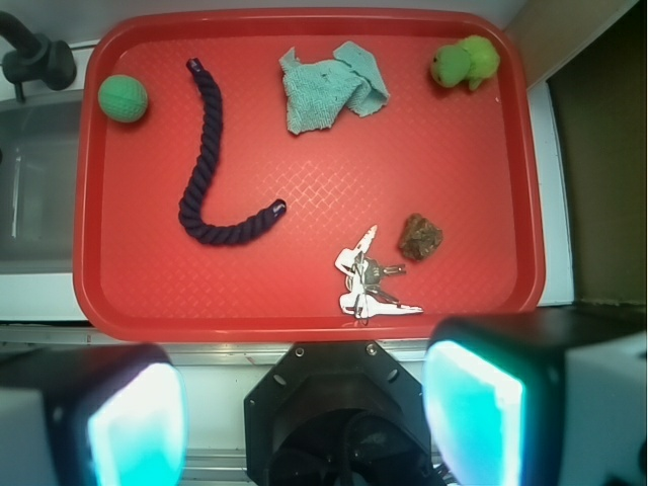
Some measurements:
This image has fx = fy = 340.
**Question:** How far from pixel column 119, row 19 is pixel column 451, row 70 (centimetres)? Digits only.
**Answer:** 31.2

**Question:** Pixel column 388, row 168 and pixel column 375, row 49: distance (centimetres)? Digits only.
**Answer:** 11.8

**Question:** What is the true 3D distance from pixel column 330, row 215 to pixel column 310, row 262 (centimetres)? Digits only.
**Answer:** 4.6

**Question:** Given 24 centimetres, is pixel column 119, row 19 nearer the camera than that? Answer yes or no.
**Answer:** no

